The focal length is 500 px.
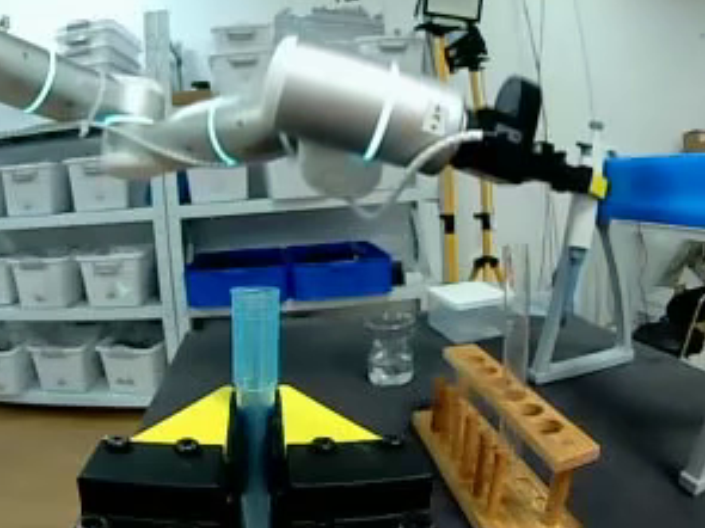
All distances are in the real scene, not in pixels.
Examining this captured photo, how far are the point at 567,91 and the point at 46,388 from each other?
326.8 centimetres

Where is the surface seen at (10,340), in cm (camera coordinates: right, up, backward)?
(-177.8, -45.9, -221.4)

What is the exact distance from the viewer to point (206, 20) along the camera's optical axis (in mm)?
2335

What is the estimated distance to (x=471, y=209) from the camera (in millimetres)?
2663

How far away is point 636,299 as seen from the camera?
2824 millimetres

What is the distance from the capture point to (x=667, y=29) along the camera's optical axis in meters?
2.840

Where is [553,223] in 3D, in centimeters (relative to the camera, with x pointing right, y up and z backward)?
(118.7, 20.9, -279.6)

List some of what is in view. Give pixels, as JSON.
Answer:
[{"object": "rack", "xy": [505, 471]}]

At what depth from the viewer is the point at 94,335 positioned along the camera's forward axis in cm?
225.7

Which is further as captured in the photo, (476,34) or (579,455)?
(476,34)

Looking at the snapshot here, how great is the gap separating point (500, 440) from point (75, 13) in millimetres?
2849

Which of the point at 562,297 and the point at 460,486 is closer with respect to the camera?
the point at 460,486

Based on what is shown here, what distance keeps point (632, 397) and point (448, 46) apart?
210.5cm

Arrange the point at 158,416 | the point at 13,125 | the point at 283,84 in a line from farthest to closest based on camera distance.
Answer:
the point at 13,125, the point at 158,416, the point at 283,84

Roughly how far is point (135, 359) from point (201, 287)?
18.54 inches

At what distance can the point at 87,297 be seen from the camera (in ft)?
6.816

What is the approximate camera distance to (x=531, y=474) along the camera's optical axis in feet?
1.266

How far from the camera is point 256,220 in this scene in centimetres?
256.4
